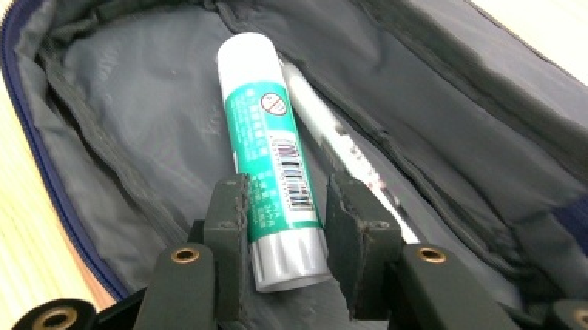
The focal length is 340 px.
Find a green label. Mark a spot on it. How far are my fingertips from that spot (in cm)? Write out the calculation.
Where the fingertips would meet: pixel (286, 207), depth ≈ 11.2 cm
Green label: pixel (266, 144), depth ≈ 10.1 cm
Ahead = object depth − fingertip depth = 10.1 − 11.2 = -1.1 cm
Right of the fingertips ≈ -0.7 cm
Down from the fingertips ≈ -2.0 cm
Total distance = √(ahead² + right² + down²) = √((-1.1)² + (-0.7)² + (-2.0)²) = 2.4 cm
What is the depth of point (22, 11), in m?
0.114
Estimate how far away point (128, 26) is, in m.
0.147
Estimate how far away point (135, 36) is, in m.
0.146
